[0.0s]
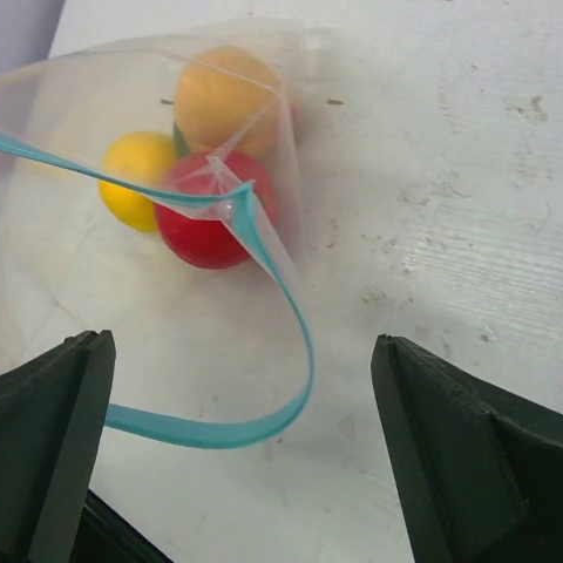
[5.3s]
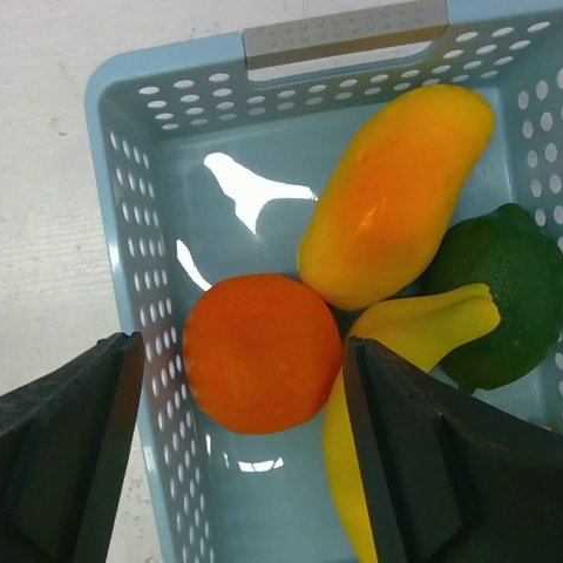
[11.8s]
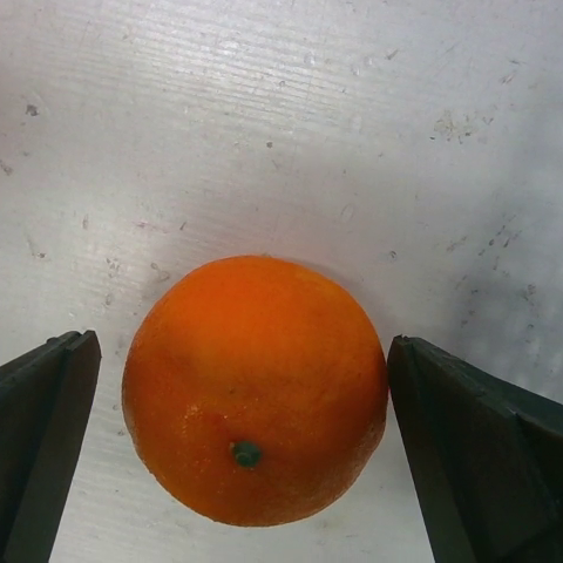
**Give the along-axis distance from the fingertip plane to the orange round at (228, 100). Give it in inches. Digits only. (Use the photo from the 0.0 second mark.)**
9.1

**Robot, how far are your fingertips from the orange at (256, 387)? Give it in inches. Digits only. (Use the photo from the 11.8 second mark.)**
0.9

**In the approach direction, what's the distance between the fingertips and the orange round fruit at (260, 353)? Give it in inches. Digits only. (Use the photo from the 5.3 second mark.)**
1.2

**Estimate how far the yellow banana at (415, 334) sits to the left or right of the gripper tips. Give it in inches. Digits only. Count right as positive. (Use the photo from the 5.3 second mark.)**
2.7

